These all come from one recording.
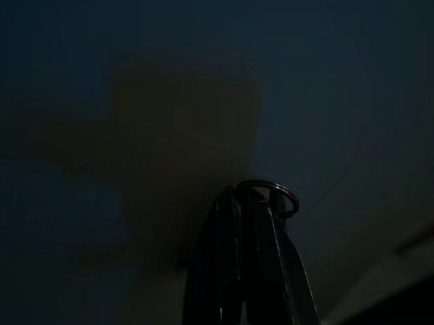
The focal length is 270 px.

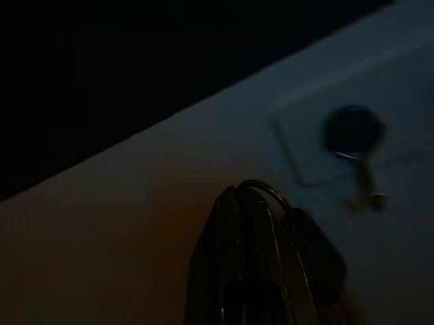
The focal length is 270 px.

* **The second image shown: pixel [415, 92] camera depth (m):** 0.108
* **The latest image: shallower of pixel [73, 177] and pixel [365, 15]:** pixel [365, 15]
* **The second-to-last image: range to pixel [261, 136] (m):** 0.100
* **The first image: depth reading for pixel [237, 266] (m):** 0.066
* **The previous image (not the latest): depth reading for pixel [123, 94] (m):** 0.075
